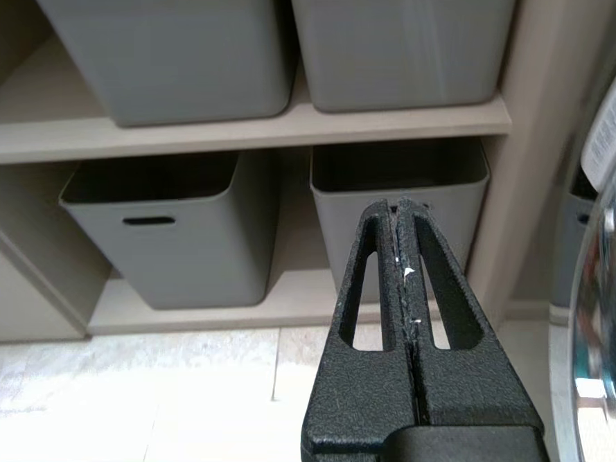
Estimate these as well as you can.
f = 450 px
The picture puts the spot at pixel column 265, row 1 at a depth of 458 mm.
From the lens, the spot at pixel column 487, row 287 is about 677 mm away.
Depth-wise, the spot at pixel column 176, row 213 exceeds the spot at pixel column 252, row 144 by 111 mm.
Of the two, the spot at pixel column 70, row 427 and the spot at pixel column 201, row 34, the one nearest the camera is the spot at pixel column 201, row 34.
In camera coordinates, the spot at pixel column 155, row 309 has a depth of 877 mm.
